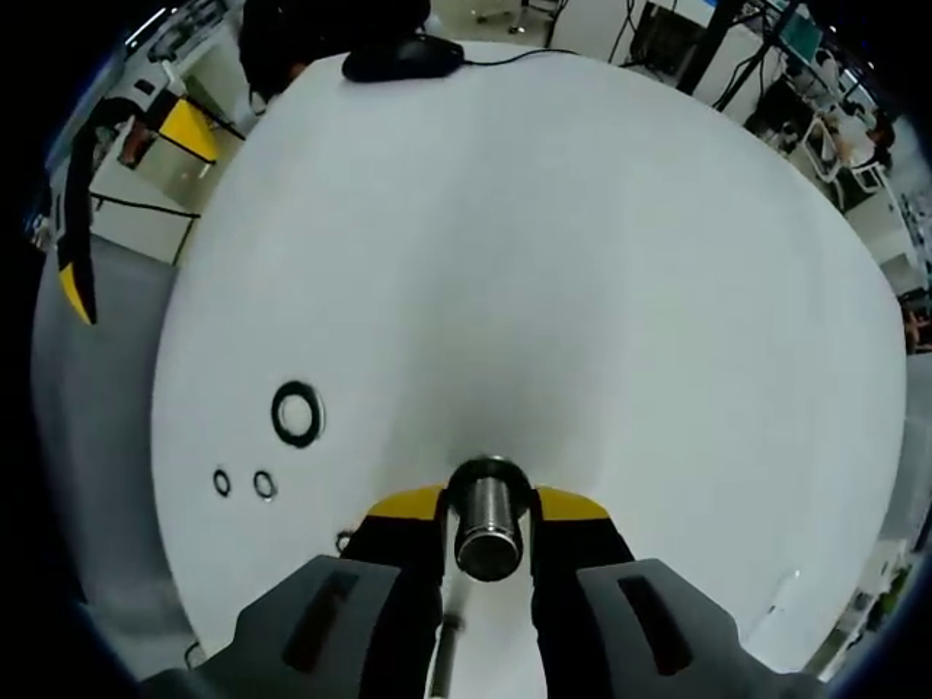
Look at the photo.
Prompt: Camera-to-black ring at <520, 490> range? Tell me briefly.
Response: Approximately 11.8 cm.

